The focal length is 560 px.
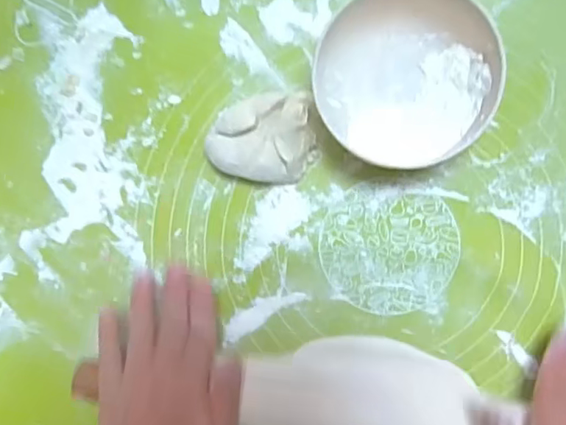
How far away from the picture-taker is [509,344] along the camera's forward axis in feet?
1.248

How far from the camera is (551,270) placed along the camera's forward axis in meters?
0.382

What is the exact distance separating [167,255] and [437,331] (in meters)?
0.195

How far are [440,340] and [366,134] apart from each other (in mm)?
148

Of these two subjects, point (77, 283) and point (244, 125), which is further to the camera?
point (77, 283)

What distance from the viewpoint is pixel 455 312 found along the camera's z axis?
384mm

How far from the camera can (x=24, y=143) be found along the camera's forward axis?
1.343ft

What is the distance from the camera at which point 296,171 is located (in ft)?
1.238

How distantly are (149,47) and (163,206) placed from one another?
4.41 inches

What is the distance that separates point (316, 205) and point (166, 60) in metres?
0.147

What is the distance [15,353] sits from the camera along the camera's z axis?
1.308 feet

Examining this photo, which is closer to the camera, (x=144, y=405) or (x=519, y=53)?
(x=144, y=405)

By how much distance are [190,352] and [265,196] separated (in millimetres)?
119

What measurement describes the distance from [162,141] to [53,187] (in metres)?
0.087

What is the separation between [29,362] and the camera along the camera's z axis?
399mm

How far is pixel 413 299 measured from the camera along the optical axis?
386 millimetres

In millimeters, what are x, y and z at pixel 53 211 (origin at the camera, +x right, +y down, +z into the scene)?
(-166, -1, 405)

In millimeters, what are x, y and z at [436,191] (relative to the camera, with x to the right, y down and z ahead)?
(104, -14, 389)

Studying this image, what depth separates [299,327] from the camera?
39.0 centimetres

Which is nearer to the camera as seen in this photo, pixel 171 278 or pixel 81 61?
pixel 171 278

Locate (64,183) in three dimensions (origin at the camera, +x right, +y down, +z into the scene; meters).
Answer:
(-0.158, -0.021, 0.406)
